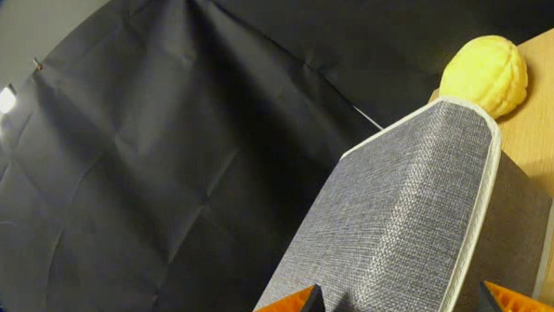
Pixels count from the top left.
Prompt: Please report how much more distance separates the camera from the yellow plush ball at (485,75) than from the surface at (471,203). (Unit: centimeters) Return JSON.
Response: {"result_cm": 18.6}

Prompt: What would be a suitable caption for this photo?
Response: A tilted robot gripper view shows a grey fabric object and a rounded yellow item in front of a black backdrop.

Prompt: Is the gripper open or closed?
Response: The gripper is open, with its two orange-and-black fingers apart.

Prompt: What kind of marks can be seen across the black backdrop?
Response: Creases and wrinkles

Prompt: Between the surface at (451,6) and the grey fabric storage box at (525,217), which is further from where the shot was taken? Return JSON.
Response: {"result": "surface at (451,6)"}

